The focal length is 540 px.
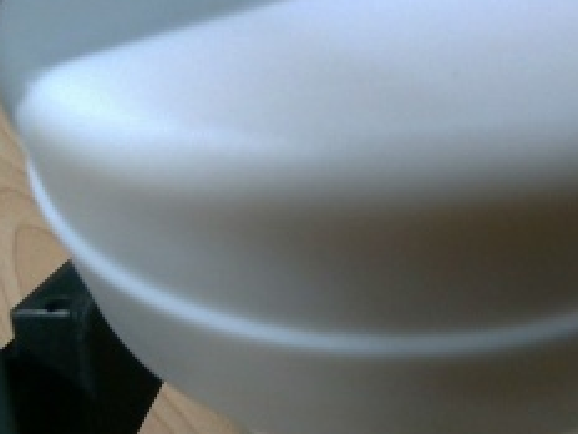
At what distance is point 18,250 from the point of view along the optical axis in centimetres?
20.1

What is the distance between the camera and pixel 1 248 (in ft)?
0.668

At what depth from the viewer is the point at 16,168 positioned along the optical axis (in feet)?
0.775

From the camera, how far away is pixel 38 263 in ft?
0.639

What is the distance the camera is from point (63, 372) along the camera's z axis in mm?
70

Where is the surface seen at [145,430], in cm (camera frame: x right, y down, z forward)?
(-3.7, 5.6, 14.5)

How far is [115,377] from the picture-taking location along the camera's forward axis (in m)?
0.076

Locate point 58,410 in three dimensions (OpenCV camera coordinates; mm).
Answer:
(-29, 25, 72)

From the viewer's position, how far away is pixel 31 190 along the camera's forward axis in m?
0.224

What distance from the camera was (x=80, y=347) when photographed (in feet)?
0.226

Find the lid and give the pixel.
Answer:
[434, 148]
